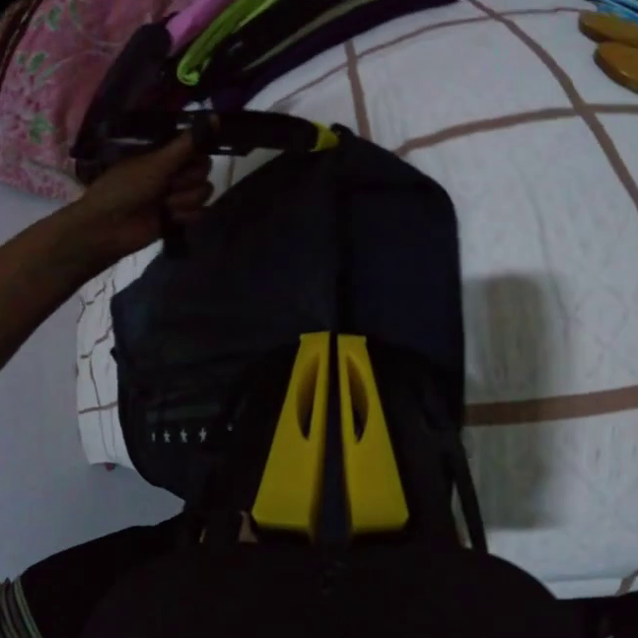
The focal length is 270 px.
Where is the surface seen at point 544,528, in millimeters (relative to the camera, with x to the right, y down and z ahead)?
(184, 157, 130)

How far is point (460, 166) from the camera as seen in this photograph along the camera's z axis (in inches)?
9.15

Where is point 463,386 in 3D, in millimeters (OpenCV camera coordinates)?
(117, 50, 199)

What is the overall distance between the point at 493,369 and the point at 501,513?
12.2 centimetres

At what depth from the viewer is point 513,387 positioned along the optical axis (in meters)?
0.18

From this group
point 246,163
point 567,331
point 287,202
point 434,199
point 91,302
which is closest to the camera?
point 567,331

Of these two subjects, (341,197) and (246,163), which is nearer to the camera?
(341,197)

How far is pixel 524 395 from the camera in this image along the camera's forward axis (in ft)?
0.56

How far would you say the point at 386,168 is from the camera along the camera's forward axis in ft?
0.86

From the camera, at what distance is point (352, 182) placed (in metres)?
0.28

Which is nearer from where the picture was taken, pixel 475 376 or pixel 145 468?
pixel 475 376

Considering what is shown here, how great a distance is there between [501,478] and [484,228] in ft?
0.69

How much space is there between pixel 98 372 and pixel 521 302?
129.6 centimetres

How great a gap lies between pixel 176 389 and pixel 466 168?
0.54 m

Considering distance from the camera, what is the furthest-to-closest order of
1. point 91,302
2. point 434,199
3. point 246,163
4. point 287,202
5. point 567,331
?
point 91,302
point 246,163
point 287,202
point 434,199
point 567,331

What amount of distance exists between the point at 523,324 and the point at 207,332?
41.3cm

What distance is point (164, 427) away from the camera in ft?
1.57

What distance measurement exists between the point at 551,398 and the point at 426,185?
0.694 ft

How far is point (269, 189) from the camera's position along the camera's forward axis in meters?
0.35

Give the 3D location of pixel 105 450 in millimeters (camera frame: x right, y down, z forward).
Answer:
(-911, 491, 864)

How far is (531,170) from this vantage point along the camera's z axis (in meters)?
0.19

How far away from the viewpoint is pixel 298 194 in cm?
32.2
